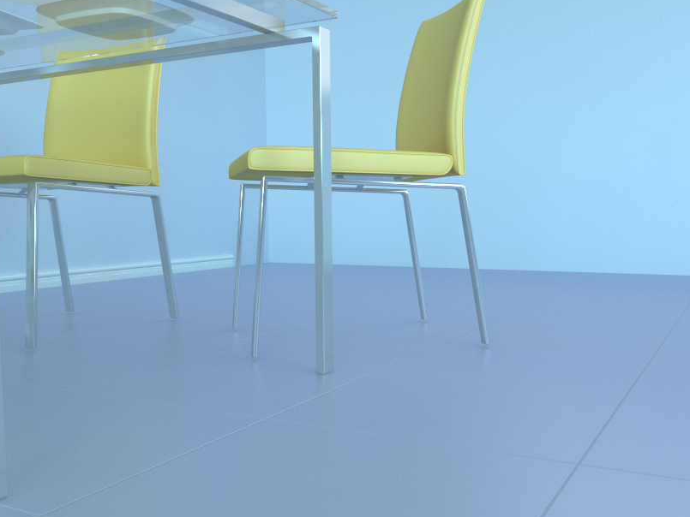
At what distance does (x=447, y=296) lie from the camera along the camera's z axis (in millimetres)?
2349

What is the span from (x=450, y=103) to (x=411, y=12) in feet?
7.52

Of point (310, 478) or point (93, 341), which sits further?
point (93, 341)

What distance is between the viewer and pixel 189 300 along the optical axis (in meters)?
2.30

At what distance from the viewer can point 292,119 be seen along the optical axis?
3949mm

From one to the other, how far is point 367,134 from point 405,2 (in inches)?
24.8

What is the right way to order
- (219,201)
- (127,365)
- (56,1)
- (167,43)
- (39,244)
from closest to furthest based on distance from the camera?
(56,1), (127,365), (167,43), (39,244), (219,201)

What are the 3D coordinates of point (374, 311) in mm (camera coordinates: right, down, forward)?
(77, 142, 2004)

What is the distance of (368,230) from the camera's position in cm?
375

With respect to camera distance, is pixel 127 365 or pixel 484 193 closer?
pixel 127 365

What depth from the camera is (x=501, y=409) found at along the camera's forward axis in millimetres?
1004

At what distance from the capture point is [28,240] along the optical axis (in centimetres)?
147

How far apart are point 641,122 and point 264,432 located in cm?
263

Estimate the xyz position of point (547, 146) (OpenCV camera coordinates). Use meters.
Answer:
(0.86, -0.48, 3.27)

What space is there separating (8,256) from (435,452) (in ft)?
7.31

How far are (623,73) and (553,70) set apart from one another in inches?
11.3

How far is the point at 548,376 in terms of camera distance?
120 cm

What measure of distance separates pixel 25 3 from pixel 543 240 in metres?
2.56

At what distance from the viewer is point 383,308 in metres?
2.07

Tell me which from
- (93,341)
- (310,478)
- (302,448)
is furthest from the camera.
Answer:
(93,341)

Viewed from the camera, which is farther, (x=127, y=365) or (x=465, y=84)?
(x=465, y=84)

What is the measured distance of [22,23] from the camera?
1.26 m

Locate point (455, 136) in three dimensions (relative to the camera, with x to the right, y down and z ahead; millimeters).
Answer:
(208, -229, 1438)
